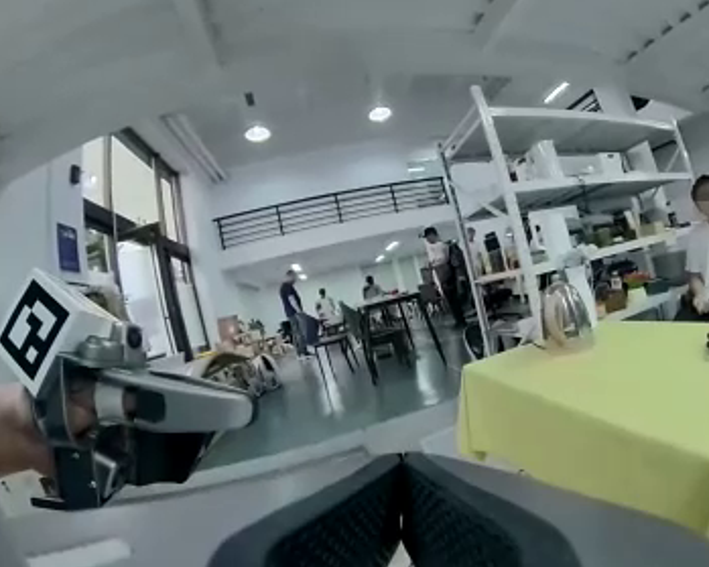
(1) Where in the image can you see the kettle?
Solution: (565, 311)
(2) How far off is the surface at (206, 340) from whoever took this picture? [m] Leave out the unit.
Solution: 6.24
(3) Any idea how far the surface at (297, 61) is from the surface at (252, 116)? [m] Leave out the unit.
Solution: 4.70
